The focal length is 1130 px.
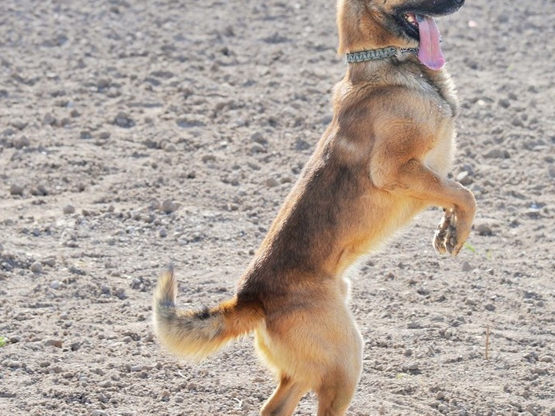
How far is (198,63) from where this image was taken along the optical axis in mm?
10537

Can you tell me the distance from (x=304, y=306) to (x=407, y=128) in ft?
3.23

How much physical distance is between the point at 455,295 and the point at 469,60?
4631 millimetres

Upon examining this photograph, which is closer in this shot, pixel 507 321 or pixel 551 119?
pixel 507 321

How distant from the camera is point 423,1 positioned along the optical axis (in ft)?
17.4

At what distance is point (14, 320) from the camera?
20.2 feet

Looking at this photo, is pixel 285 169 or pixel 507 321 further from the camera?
pixel 285 169

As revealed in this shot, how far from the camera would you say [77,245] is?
717 centimetres

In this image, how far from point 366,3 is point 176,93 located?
15.2 feet

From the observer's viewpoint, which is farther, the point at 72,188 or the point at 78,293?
the point at 72,188

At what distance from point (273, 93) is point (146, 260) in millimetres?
3241

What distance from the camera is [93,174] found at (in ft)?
27.1

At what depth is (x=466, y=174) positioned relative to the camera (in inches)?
317

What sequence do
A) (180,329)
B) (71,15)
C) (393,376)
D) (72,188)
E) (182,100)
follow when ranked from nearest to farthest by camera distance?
1. (180,329)
2. (393,376)
3. (72,188)
4. (182,100)
5. (71,15)

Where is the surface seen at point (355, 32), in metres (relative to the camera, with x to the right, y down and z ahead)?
(0.37, -0.84, 5.37)

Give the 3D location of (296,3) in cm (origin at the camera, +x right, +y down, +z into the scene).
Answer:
(21, -224, 1238)

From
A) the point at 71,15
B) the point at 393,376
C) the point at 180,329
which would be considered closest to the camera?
the point at 180,329

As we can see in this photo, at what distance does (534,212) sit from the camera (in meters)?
7.66

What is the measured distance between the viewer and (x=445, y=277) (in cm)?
674

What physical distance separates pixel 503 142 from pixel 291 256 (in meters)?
4.39

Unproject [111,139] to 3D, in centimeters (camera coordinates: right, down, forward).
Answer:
(-129, -53, 886)

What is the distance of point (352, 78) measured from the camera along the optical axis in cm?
534

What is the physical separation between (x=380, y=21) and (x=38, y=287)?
259 centimetres
